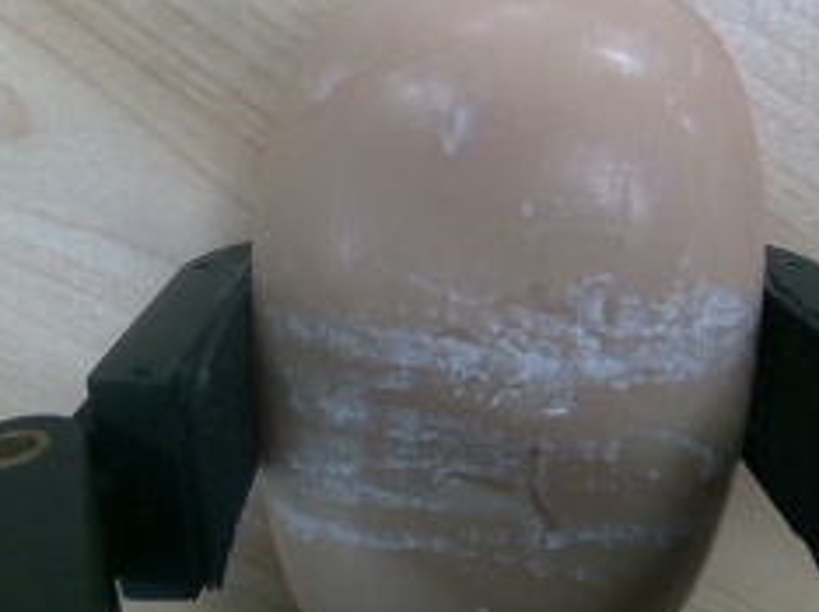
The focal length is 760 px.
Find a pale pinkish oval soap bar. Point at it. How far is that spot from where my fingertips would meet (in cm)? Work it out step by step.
Where the fingertips would meet: at (510, 316), depth ~ 11.2 cm
Pale pinkish oval soap bar: at (509, 232), depth ~ 7.1 cm
Forward = object depth - fingertip depth = 7.1 - 11.2 = -4.1 cm
Right of the fingertips ~ -0.3 cm
Down from the fingertips ~ -1.0 cm
Distance = sqrt(forward**2 + right**2 + down**2) = sqrt((-4.1)**2 + (-0.3)**2 + (-1.0)**2) = 4.2 cm
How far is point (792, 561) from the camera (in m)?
0.11
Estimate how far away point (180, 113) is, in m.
0.10
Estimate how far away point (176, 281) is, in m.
0.09
